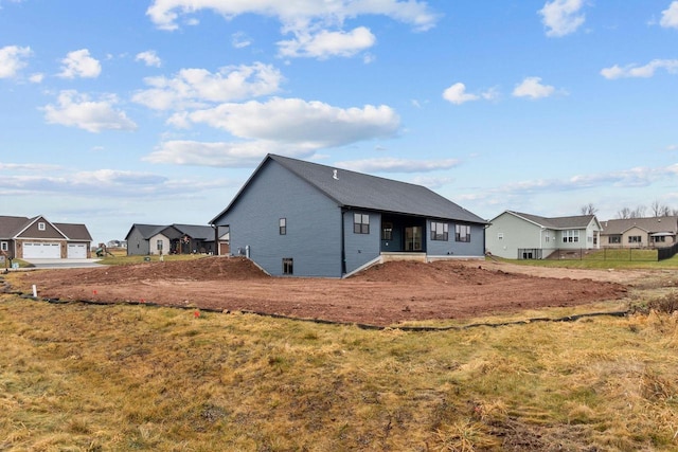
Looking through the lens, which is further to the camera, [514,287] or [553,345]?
[514,287]

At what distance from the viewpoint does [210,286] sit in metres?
19.1

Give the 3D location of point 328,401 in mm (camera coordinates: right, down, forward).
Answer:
(-136, 2372, 5895)

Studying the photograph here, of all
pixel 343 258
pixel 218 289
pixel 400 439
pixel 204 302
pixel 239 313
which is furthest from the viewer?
pixel 343 258

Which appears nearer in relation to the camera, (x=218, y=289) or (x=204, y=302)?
(x=204, y=302)

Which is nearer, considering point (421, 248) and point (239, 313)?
point (239, 313)

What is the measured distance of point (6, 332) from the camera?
1053cm

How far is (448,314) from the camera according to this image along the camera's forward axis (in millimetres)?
10984

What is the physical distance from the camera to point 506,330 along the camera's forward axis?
898 cm

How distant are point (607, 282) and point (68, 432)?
22.1m

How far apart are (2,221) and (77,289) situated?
4838 centimetres

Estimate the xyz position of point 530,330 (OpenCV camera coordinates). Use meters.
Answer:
(3.94, 2.16, 9.01)

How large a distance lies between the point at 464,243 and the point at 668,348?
28.5 metres

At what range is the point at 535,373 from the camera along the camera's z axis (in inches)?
253

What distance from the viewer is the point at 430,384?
6.12m

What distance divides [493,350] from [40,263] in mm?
52699

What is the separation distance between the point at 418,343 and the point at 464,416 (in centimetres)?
283

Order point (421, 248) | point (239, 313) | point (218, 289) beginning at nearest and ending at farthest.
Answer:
point (239, 313) → point (218, 289) → point (421, 248)

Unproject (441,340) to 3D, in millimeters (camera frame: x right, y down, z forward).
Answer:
(1930, 2160, 8250)

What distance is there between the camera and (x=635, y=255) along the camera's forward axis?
45.6 metres

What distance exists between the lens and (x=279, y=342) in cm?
830

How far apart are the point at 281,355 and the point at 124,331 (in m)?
4.60

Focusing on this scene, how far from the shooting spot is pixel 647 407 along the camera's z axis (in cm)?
501
